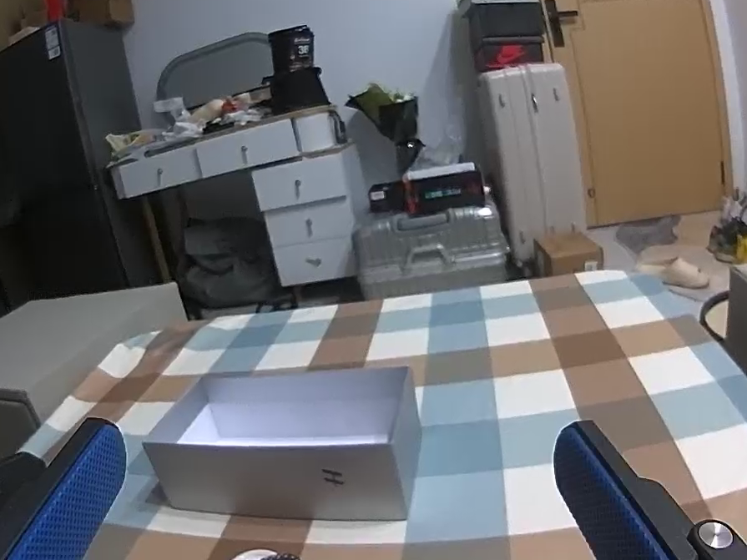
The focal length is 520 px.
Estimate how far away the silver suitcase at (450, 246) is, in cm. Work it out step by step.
Actual span ≈ 47.1 cm
Opposite edges: (357, 259), (505, 240)
Apparent span = sqrt((505 - 357)^2 + (259 - 240)^2) = 149 px
Depth = focal length * actual span / apparent span = 520 * 47.1 / 149 = 164.4 cm
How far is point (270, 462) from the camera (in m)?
0.309
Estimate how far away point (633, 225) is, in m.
2.059
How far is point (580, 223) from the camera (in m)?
1.663
